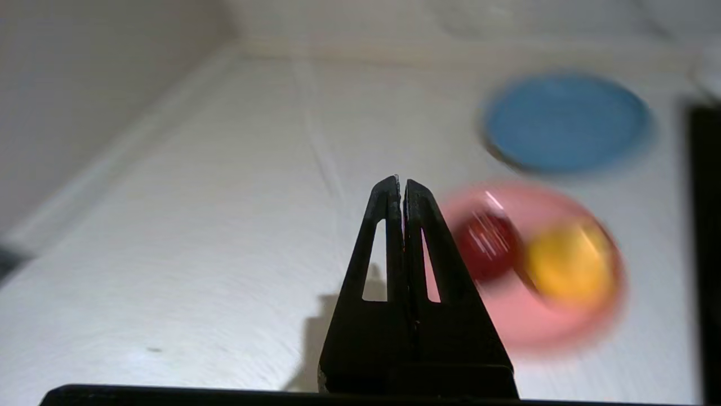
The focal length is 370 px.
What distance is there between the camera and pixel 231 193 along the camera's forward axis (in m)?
0.540

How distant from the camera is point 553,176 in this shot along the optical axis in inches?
17.04

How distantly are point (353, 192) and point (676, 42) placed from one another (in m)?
0.507

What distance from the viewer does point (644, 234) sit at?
36.4cm

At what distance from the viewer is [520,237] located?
1.281ft

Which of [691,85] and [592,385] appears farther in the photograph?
[691,85]

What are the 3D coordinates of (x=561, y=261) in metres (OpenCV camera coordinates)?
(0.178, 0.049, 0.325)

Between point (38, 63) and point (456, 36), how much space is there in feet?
2.173

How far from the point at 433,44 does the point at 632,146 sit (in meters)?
0.372

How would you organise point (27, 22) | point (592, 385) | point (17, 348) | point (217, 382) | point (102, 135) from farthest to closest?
point (102, 135) > point (27, 22) > point (17, 348) > point (217, 382) > point (592, 385)

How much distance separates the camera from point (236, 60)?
0.816m

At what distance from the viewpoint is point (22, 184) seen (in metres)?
0.541

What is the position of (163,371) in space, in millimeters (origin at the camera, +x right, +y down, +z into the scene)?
(-207, 172, 379)

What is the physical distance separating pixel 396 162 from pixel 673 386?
355mm

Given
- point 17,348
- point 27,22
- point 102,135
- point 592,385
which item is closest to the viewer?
point 592,385

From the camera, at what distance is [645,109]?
454 millimetres

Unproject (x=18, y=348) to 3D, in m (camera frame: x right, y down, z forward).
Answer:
(-0.417, 0.172, 0.441)

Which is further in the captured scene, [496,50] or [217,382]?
[496,50]

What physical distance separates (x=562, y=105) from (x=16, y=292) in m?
0.799

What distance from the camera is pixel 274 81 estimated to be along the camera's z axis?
2.343 feet

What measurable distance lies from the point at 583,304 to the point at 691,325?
0.081 metres

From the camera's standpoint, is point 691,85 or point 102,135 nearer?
point 691,85

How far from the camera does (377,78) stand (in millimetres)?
633
